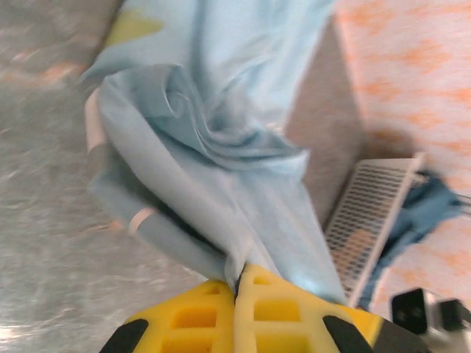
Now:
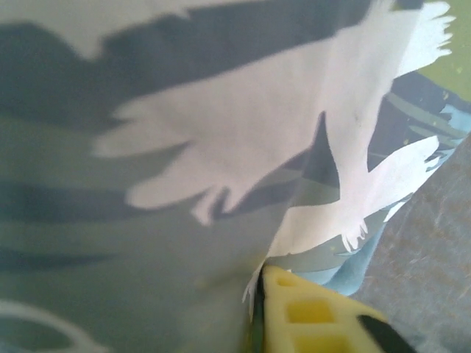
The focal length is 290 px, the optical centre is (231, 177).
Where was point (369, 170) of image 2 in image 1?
out of view
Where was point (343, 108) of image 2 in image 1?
out of view
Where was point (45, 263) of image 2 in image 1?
out of view
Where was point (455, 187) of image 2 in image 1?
out of view
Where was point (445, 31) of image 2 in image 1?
out of view
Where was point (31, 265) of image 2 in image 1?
out of view
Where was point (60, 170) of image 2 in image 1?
out of view
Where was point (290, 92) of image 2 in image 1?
out of view
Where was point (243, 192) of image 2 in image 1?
out of view
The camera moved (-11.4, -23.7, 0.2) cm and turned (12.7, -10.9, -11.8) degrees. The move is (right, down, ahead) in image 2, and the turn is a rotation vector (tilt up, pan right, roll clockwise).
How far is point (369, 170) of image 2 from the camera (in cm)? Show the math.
Same point in image 1: out of view, so can't triangulate
Depth by eye ≈ 10.0 cm
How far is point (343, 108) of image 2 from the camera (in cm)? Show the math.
Same point in image 1: out of view, so can't triangulate
Depth by eye ≈ 8.9 cm
